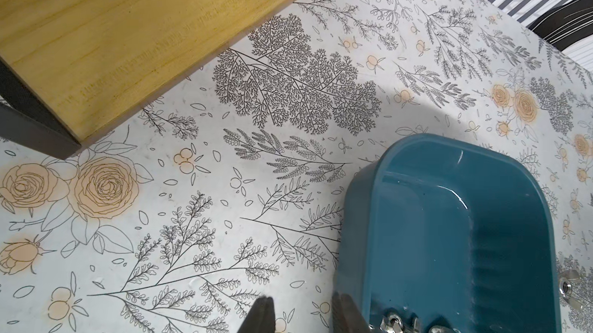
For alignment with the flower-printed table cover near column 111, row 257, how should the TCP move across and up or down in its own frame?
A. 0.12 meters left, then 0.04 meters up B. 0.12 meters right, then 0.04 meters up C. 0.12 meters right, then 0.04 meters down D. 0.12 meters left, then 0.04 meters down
D. 0.12 meters left, then 0.04 meters down
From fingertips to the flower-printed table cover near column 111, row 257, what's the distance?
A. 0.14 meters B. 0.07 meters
A. 0.14 meters
